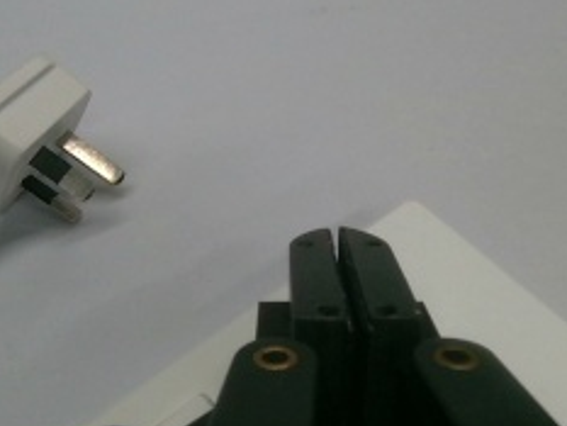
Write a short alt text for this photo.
A black gripper points over a flat white object, with a white three-pin plug lying on a pale grey surface to the left.
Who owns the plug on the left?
Can't tell from the photo.
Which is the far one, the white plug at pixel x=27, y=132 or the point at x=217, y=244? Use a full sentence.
Between the white plug at pixel x=27, y=132 and the point at x=217, y=244, the one lying at greater depth is the point at x=217, y=244.
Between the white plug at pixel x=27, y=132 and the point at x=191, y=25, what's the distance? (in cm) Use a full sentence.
The 3D distance between the white plug at pixel x=27, y=132 and the point at x=191, y=25 comes to 11.4 cm.
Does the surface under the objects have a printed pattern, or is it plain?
It looks plain, with no printed pattern.
